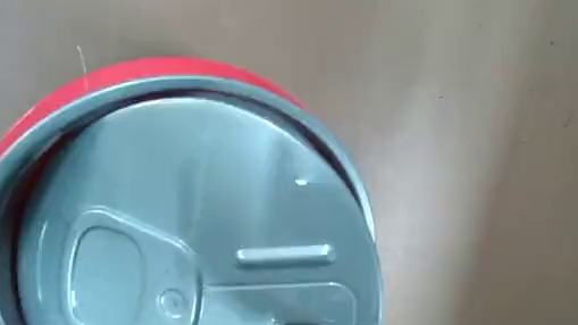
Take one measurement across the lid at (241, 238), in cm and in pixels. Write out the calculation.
True span ≈ 12.8 cm
Endpoints: (18, 276), (364, 218)
Apparent span = √((364 − 18)² + (276 − 218)²) = 351 px
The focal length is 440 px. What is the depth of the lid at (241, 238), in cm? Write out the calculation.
Depth = focal length × true span ÷ apparent span = 440 × 12.8 ÷ 351 = 16.0 cm
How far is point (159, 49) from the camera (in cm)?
34.1
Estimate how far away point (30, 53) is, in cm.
31.0
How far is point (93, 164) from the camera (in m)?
0.15
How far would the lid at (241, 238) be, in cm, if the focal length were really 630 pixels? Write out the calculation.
Depth = focal length × true span ÷ apparent span = 630 × 12.8 ÷ 351 = 23.0 cm
